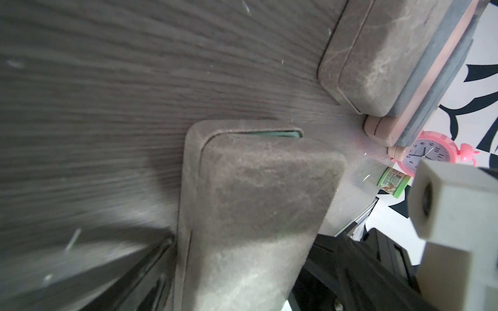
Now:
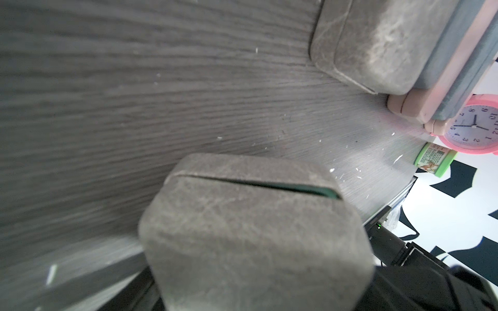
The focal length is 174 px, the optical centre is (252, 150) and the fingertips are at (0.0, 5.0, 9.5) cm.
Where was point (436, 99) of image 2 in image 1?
[400, 128]
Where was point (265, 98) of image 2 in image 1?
[281, 103]
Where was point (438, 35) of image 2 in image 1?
[408, 76]
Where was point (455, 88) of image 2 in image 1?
[413, 121]
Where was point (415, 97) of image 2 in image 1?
[387, 122]
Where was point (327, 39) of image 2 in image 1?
[334, 63]
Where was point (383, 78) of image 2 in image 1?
[372, 100]
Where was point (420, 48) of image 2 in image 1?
[397, 83]
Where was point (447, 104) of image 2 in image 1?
[407, 133]
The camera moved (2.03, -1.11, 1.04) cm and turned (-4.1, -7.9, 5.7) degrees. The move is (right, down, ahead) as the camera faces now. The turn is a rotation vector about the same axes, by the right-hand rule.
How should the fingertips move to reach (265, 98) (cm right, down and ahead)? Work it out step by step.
In image 1: (281, 103)
Lens distortion: small
Corrected for the turn = (281, 103) rotated by (4.1, 7.9, -5.7) degrees = (302, 84)
Parallax in x = 302 − 265 = 37 px
Pixels from centre = 302 − 252 = 50 px
Depth = (focal length × move right − pixels from centre × move ahead) ÷ parallax = (174 × 2.03 − 50 × 1.04) ÷ 37 = (353.22 − 52) ÷ 37 = 301.22 ÷ 37 = 8.1 cm
Right of the camera ≈ 0.6 cm
Down from the camera ≈ -2.2 cm
From the fingertips = (right, down, depth) − fingertips = (0.6, -2.2, 8.1) − (0.0, 5.0, 9.5) = (0.6, -7.2, -1.4) cm
Between the fingers? no
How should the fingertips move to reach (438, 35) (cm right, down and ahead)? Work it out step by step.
In image 1: (408, 76)
Lens distortion: small
Corrected for the turn = (408, 76) rotated by (4.1, 7.9, -5.7) degrees = (455, 28)
Parallax in x = 455 − 438 = 17 px
Pixels from centre = 455 − 252 = 203 px
Depth = (focal length × move right − pixels from centre × move ahead) ÷ parallax = (174 × 2.03 − 203 × 1.04) ÷ 17 = (353.22 − 211.12) ÷ 17 = 142.1 ÷ 17 = 8.4 cm
Right of the camera ≈ 9.1 cm
Down from the camera ≈ -5.2 cm
From the fingertips = (right, down, depth) − fingertips = (9.1, -5.2, 8.4) − (0.0, 5.0, 9.5) = (9.1, -10.2, -1.1) cm
Between the fingers? no
